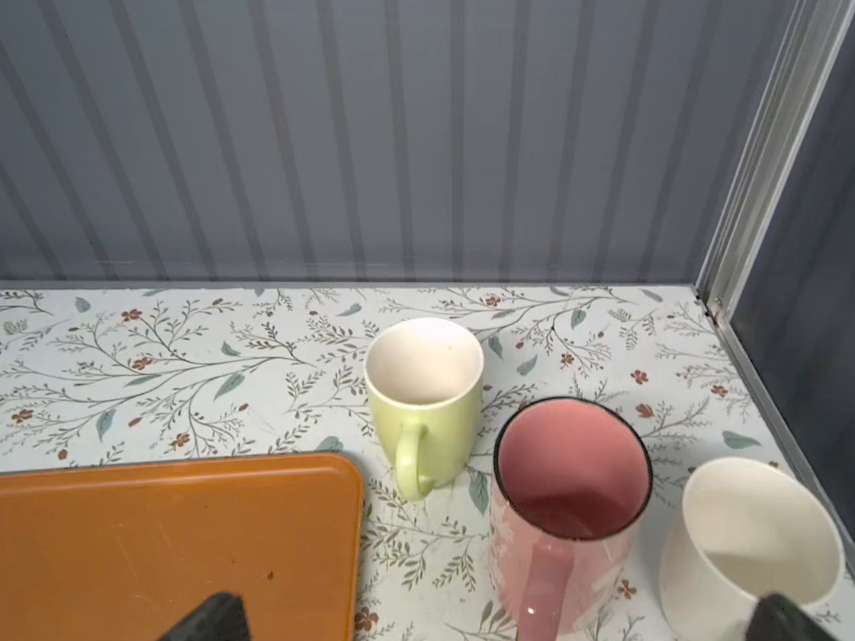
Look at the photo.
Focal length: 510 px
Of the white mug near (752, 543) and the yellow-green mug near (427, 360), the one in front from the camera's view is the white mug.
To grasp the yellow-green mug near (427, 360), the gripper must open about 0.071 metres.
The pink mug near (574, 474) has a depth from the camera of 0.349 metres.
